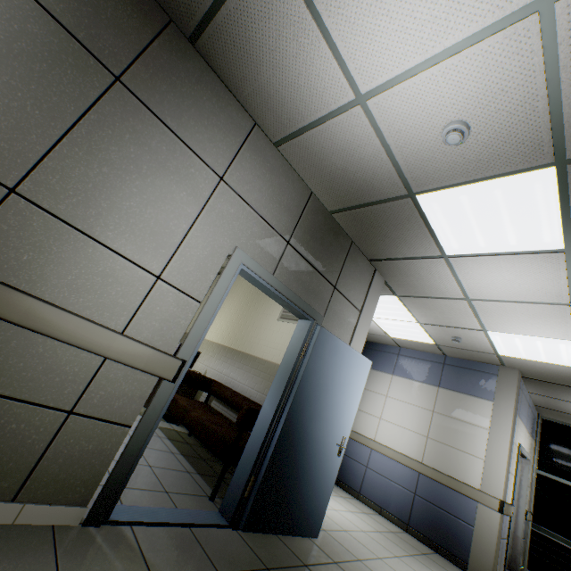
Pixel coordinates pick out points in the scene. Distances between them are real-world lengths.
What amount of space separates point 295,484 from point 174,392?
1.72 meters

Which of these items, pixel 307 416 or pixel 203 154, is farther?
pixel 307 416

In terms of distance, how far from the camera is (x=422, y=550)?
4.43 metres

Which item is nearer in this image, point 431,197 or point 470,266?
point 431,197

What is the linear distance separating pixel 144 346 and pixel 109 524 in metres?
1.20

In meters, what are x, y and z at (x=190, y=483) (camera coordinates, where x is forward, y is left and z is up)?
(3.10, 1.03, -2.15)

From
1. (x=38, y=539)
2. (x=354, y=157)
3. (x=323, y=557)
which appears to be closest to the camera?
(x=38, y=539)

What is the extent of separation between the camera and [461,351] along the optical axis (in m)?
5.54

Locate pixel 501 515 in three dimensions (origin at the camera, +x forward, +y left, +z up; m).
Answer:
(4.47, -3.39, -3.60)

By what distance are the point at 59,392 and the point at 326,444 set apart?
2611 mm

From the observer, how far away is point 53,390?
1.73 m

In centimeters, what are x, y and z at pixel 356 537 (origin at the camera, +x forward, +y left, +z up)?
(371, -92, -328)

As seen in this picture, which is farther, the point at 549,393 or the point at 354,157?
the point at 549,393

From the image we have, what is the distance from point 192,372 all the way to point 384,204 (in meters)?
3.96

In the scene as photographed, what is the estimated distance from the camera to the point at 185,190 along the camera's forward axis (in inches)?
88.4

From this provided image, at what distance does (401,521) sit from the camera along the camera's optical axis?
201 inches

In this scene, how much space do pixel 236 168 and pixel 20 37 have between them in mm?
1458

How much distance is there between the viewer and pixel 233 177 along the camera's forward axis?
253 centimetres

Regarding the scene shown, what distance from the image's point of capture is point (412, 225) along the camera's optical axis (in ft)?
9.87

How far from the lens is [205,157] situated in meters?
2.35

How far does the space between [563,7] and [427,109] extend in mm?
708

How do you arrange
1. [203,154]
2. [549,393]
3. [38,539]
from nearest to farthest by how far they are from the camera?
1. [38,539]
2. [203,154]
3. [549,393]

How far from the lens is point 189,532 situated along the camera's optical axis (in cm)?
225
